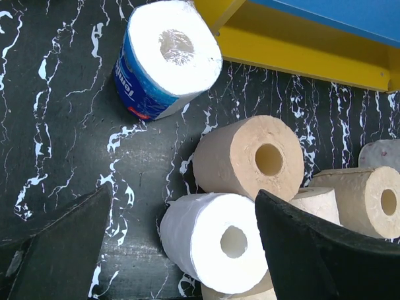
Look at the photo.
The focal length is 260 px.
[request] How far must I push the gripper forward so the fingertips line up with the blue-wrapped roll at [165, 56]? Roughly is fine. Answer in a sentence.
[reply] Counting only the direction the gripper points, the blue-wrapped roll at [165, 56] is ahead of the jaw tips by 17 centimetres.
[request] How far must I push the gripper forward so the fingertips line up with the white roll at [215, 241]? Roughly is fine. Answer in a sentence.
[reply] Counting only the direction the gripper points, the white roll at [215, 241] is ahead of the jaw tips by 3 centimetres.
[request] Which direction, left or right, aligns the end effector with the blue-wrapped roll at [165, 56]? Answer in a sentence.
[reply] The side of the gripper that the blue-wrapped roll at [165, 56] is on is the left.
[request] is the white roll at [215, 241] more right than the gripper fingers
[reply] Yes
